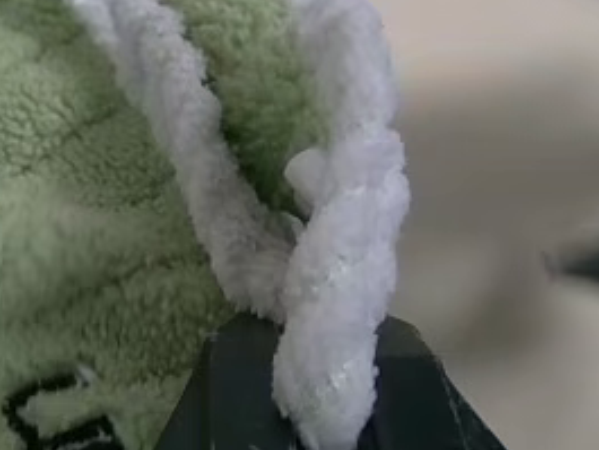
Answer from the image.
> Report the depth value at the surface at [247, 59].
102 millimeters.
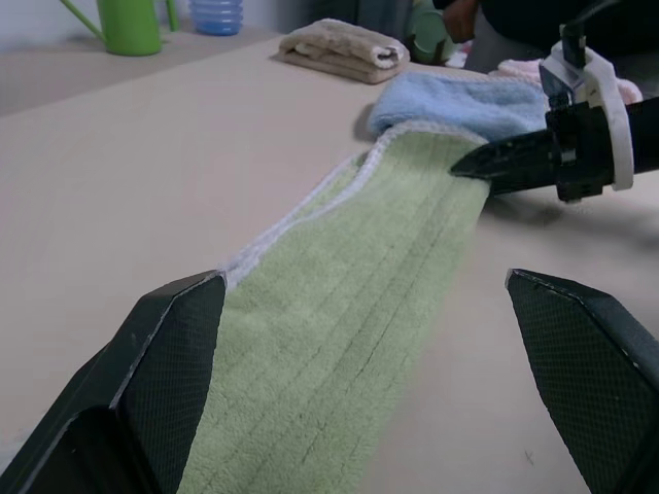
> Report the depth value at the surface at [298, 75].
544 millimeters.
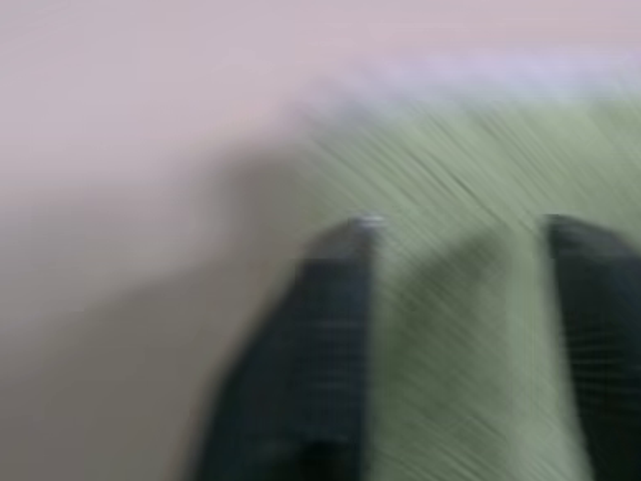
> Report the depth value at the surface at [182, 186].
156 millimeters.
